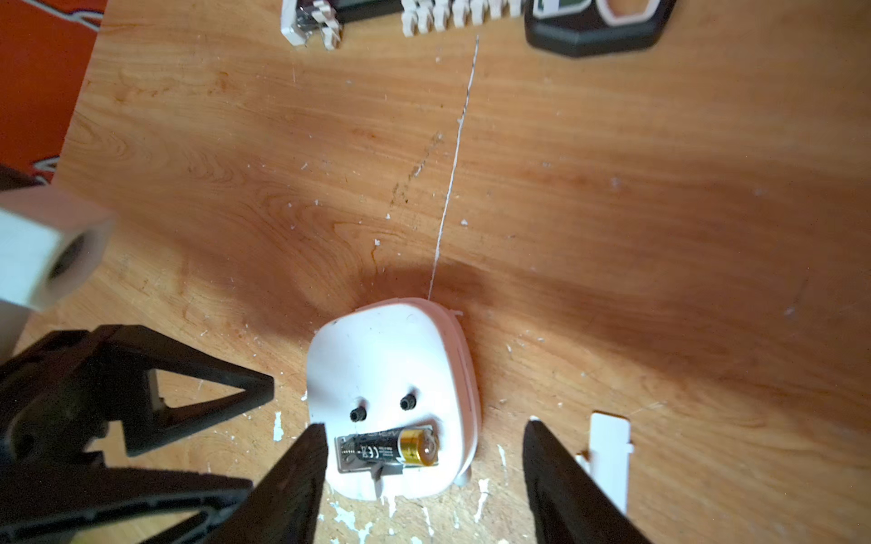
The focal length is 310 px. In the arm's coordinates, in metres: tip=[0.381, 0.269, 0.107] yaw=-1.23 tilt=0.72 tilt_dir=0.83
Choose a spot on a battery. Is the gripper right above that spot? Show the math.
Battery: pixel (406, 446)
Going straight down, the gripper lands at: (487, 383)
Offset right in the image ≈ -0.028 m
Offset up in the image ≈ -0.020 m
Image right, in the arm's axes = (cos(yaw), sin(yaw)) = (cos(-1.23), sin(-1.23)) = (0.334, -0.942)
Image up, in the arm's axes = (-sin(yaw), cos(yaw)) = (0.942, 0.334)
Move = offset right × image right + offset up × image up = -0.028 × (0.334, -0.942) + (-0.020) × (0.942, 0.334) = (-0.028, 0.020) m
Goal = tip + move = (0.381, 0.269) + (-0.028, 0.020) = (0.353, 0.289) m
Distance to move = √((-0.028)² + 0.020²) = 0.034 m
Lined up (within 0.02 m)? 0.034 ≥ 0.02, so no
